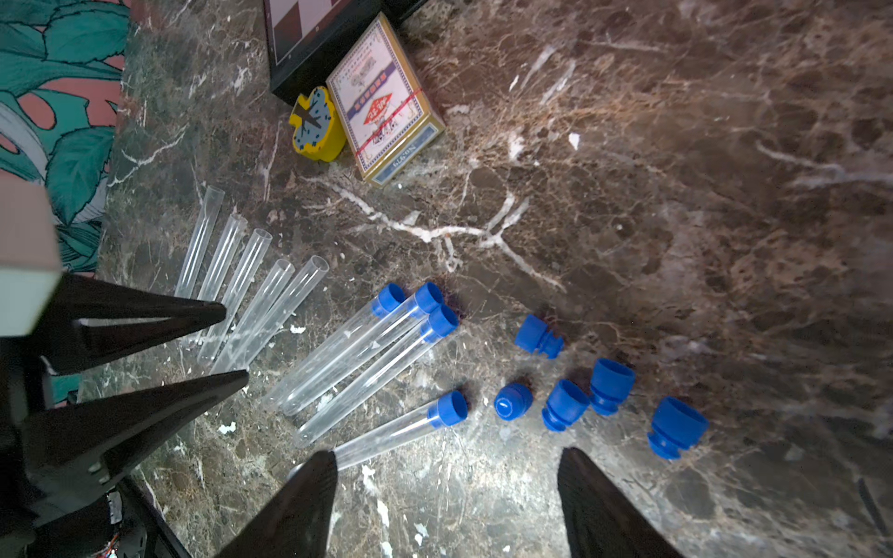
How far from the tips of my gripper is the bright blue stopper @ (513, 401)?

6.1 centimeters

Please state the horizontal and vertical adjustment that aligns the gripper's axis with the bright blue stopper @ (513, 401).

right 3.2 centimeters; down 2.3 centimeters

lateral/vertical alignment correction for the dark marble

right 10.1 centimeters; up 8.1 centimeters

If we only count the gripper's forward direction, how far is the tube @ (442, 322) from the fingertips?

8.5 centimeters

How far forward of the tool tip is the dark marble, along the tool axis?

8.9 centimeters

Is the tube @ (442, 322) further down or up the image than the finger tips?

up

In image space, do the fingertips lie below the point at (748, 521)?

no

